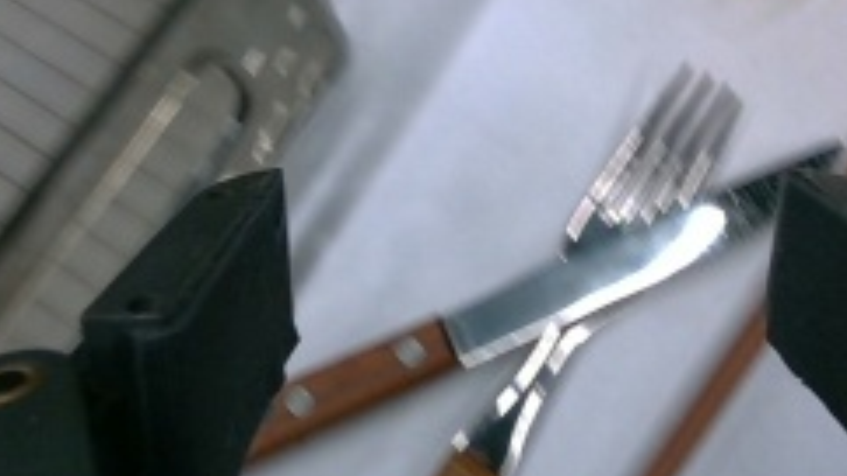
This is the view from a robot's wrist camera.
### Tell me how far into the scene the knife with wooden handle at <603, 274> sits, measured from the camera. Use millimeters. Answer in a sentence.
I'd estimate 186 millimetres.

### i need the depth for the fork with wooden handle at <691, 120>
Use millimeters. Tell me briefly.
Estimated at 198 millimetres.

